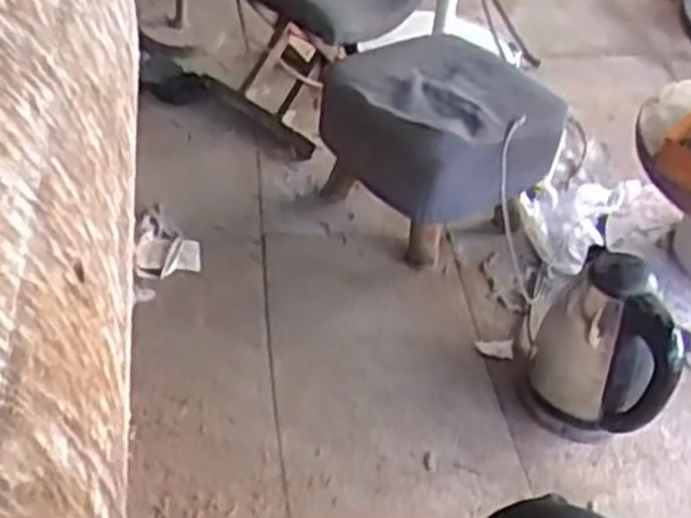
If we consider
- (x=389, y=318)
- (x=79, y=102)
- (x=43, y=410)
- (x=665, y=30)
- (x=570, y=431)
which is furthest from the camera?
(x=665, y=30)

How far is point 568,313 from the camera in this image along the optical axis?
1188mm

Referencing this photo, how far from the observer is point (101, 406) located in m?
0.54

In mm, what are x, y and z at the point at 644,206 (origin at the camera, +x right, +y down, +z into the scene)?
(491, -86, 1510)

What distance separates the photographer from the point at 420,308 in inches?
52.57

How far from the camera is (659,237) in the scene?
58.12 inches

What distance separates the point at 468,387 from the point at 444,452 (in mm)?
110

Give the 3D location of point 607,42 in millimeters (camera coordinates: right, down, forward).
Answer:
(551, -456, 1933)

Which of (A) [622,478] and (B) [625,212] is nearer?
(A) [622,478]

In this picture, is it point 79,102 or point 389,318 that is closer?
point 79,102

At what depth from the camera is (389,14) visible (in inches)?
56.41

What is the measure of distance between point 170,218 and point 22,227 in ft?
2.94

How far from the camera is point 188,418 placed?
1141 mm

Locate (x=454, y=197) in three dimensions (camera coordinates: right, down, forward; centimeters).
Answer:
(15.4, -8.6, 129.6)

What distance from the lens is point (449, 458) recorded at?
3.765 feet

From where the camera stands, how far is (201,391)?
3.856ft

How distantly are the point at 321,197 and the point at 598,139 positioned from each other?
1.833 ft

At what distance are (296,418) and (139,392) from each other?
0.20 m

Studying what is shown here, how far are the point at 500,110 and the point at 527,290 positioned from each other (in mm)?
277

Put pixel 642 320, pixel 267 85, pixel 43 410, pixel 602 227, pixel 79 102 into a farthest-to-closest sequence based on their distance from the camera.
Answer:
pixel 267 85
pixel 602 227
pixel 642 320
pixel 79 102
pixel 43 410

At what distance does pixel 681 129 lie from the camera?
128.0 centimetres

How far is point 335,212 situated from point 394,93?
0.24 metres

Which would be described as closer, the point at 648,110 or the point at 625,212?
the point at 648,110
